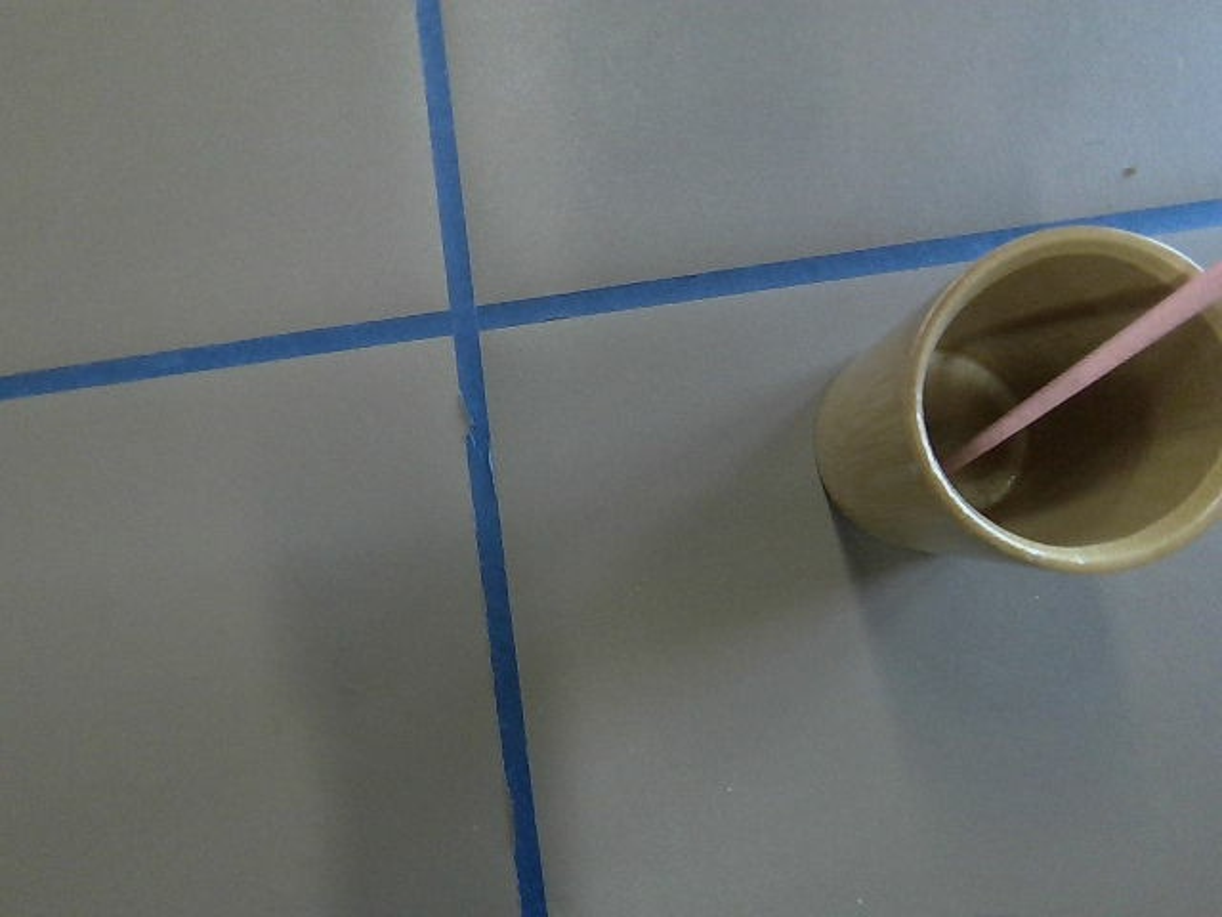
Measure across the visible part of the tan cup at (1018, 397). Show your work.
Physical size ≈ 7.7 cm
Edges: (1018, 241), (1018, 558)
Size in pixels = 558 − 241 = 317 px
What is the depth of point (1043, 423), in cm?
31.7
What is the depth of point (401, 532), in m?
0.348
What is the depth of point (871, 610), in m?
0.337
